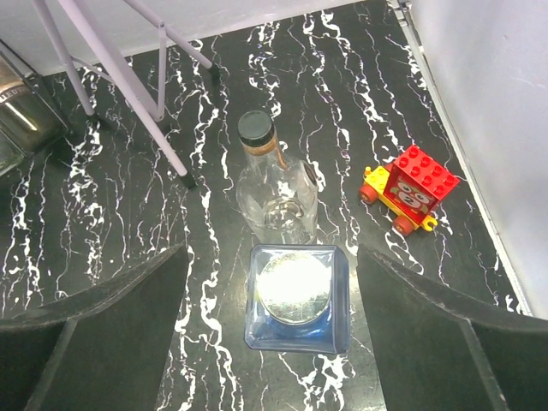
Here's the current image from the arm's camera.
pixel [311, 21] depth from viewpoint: 24.7 inches
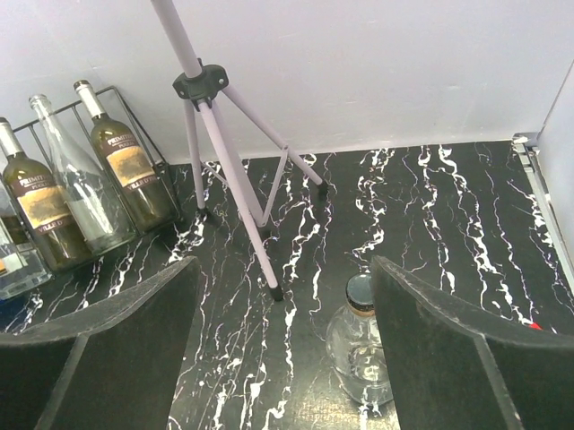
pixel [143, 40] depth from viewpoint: 22.8 inches
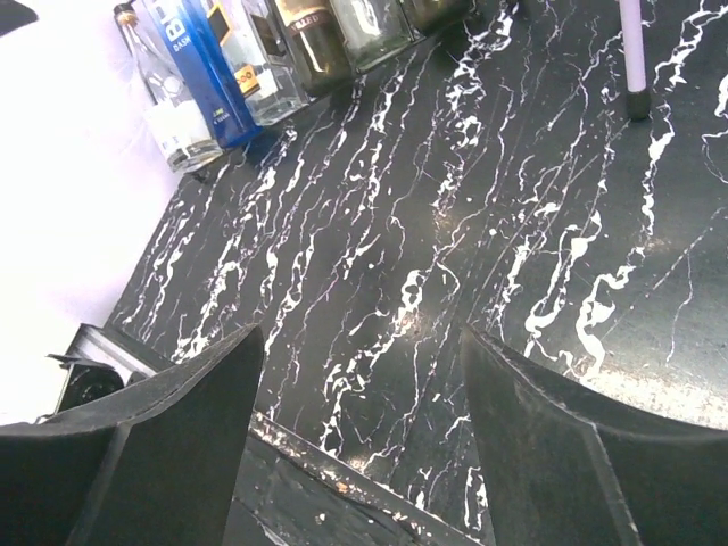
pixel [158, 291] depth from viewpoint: 27.5 inches
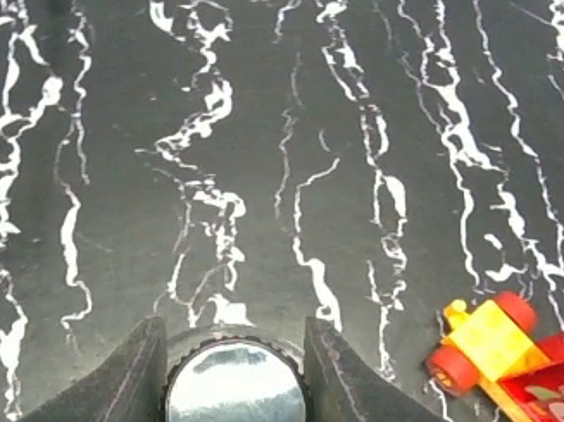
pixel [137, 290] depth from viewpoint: 15.1 inches
